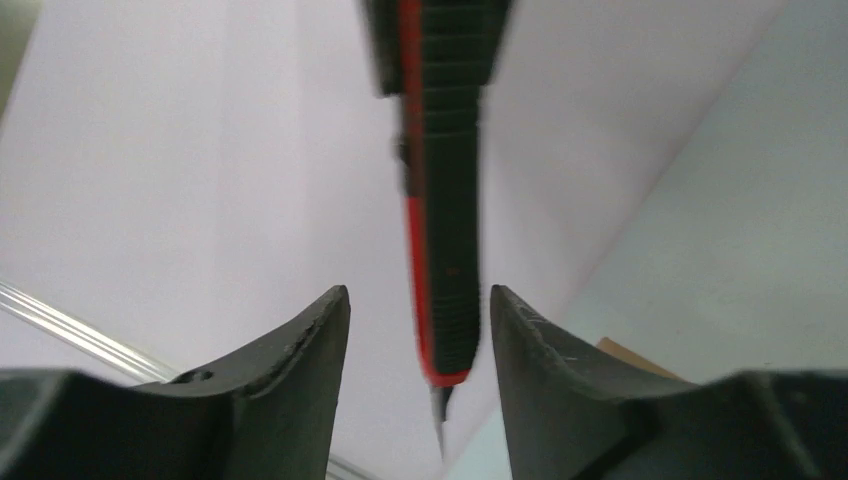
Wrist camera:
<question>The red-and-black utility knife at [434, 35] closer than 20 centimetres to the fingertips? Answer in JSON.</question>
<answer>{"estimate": true}</answer>
